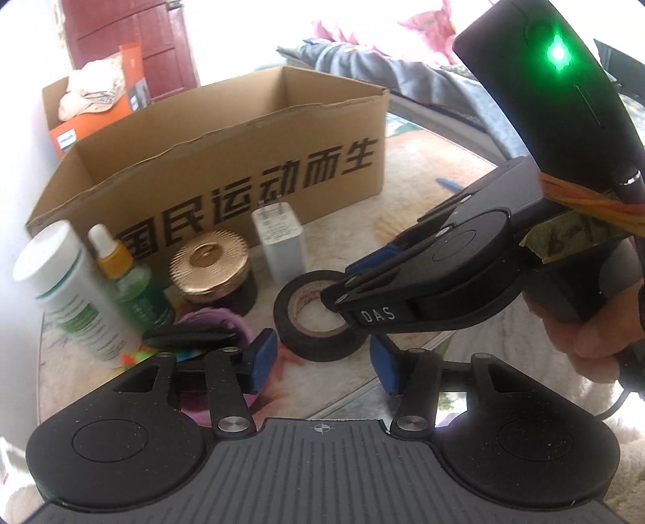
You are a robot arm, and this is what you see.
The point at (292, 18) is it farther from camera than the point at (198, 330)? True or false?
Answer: True.
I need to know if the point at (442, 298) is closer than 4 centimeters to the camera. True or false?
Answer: False.
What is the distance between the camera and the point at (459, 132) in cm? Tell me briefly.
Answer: Estimated at 44 centimeters.
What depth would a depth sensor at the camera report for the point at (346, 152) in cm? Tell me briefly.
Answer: It's 24 centimeters away.
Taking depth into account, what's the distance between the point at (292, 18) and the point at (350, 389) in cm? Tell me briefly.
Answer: The distance is about 217 centimeters.
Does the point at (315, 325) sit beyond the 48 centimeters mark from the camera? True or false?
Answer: False.
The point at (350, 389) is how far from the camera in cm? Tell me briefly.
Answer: Close to 17 centimeters.
